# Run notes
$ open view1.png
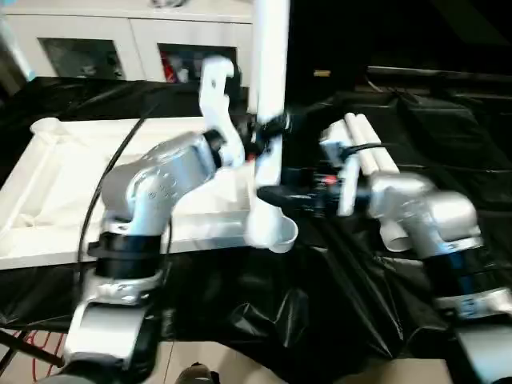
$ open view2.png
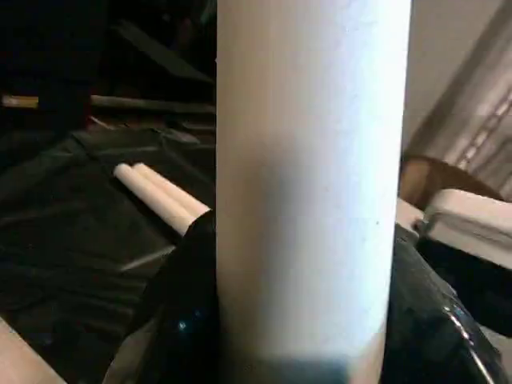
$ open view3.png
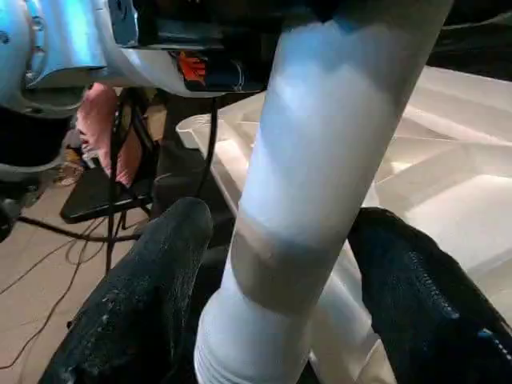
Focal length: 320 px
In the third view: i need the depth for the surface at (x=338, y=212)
83 millimetres.

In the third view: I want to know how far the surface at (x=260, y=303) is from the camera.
Maybe 98 millimetres.

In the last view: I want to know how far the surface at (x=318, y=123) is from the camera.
Roughly 75 millimetres.

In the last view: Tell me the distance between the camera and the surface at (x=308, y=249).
Looks like 88 millimetres.

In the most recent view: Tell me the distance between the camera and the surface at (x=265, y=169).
86 millimetres.

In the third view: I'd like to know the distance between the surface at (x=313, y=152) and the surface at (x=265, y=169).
I get 15 millimetres.

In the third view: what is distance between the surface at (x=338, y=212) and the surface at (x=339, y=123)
It's about 23 millimetres.

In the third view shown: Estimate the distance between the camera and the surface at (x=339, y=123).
It's about 75 millimetres away.

